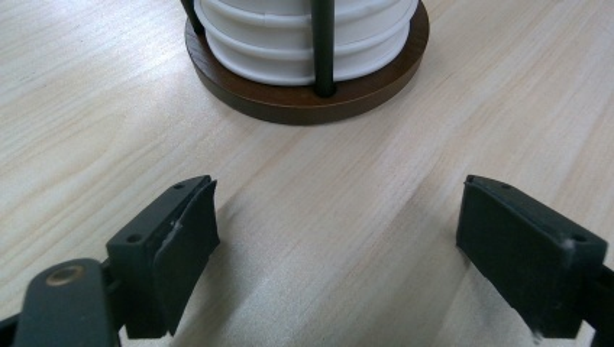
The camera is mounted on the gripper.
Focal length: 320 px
**Question:** depth of the spot at pixel <527, 86>
Round it.
**Answer:** 5 in

**Question:** Let me know the depth of the spot at pixel <527, 31>. Round it.
**Answer:** 6 in

**Question:** Where along the depth axis is the spot at pixel <191, 220>, counting from the camera? Round it.
**Answer:** 3 in

**Question:** What's the distance to the spot at pixel <565, 57> from the camera position? Round it.
**Answer:** 6 in

